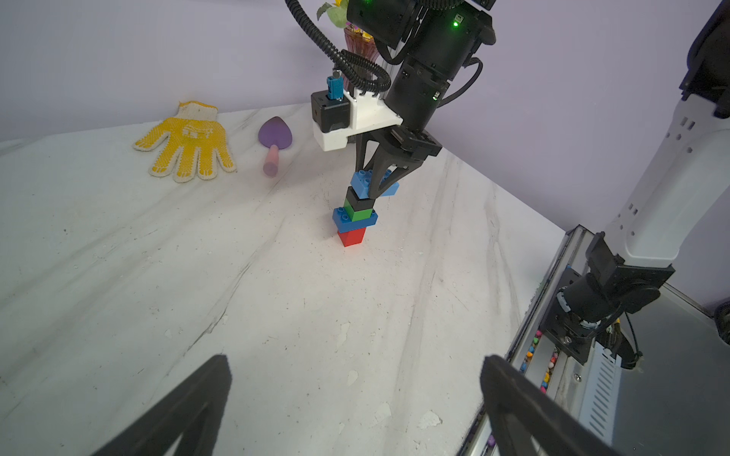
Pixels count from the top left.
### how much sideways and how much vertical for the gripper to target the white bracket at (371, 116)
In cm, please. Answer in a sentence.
The planar move that aligns the end effector with the white bracket at (371, 116) is 1.2 cm to the right and 6.1 cm up.

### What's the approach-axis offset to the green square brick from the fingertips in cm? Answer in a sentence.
The approach-axis offset between the TCP and the green square brick is 28.2 cm.

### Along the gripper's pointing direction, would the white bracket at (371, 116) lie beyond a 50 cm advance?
No

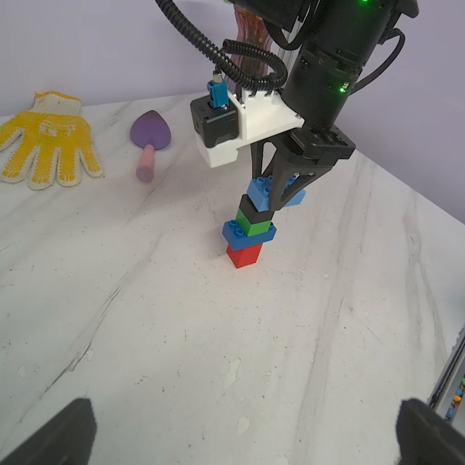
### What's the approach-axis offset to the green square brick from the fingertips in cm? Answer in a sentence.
The approach-axis offset between the TCP and the green square brick is 28.3 cm.

